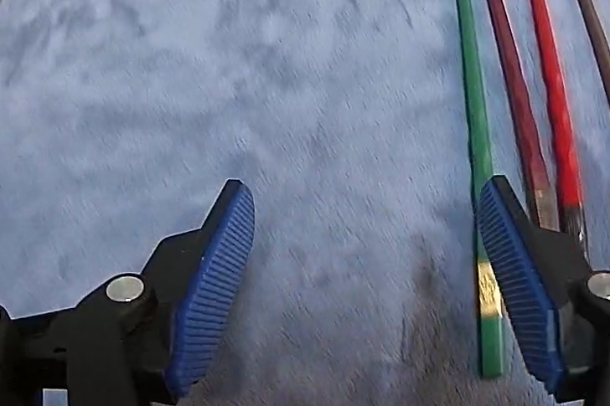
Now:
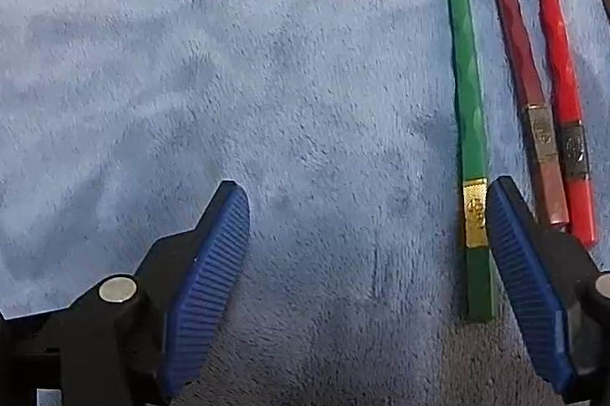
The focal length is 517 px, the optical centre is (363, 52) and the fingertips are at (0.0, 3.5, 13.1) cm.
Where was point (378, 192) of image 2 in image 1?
[405, 271]
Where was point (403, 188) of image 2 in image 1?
[426, 267]
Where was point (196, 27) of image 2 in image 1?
[240, 123]
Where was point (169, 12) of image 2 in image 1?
[214, 107]
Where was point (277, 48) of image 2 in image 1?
[314, 143]
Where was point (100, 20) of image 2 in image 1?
[149, 112]
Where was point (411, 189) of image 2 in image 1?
[434, 267]
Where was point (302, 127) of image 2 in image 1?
[338, 215]
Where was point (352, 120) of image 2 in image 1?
[382, 208]
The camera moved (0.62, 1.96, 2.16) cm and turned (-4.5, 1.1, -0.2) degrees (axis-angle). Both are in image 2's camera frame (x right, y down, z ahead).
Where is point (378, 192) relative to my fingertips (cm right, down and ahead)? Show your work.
Match in image 1: (405, 271)
Lens distortion: too large to triangulate
Depth by eye: about 14.0 cm
Right of the camera = (x - centre x) * depth / focal length = (378 - 363) * 14.0 / 517 = 0.4 cm
Down from the camera = (y - centre y) * depth / focal length = (192 - 52) * 14.0 / 517 = 3.8 cm
Offset = (right, down, depth) - fingertips = (0.4, 3.8, 14.0) - (0.0, 3.5, 13.1) = (0.4, 0.3, 0.9) cm
Would the fingertips close on that exact spot? maybe
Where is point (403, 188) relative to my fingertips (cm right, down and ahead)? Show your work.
Match in image 1: (426, 267)
Lens distortion: too large to triangulate
Depth by eye: about 14.1 cm
Right of the camera = (x - centre x) * depth / focal length = (403 - 363) * 14.1 / 517 = 1.1 cm
Down from the camera = (y - centre y) * depth / focal length = (188 - 52) * 14.1 / 517 = 3.7 cm
Offset = (right, down, depth) - fingertips = (1.1, 3.7, 14.1) - (0.0, 3.5, 13.1) = (1.1, 0.2, 1.0) cm
Would the fingertips close on that exact spot? maybe
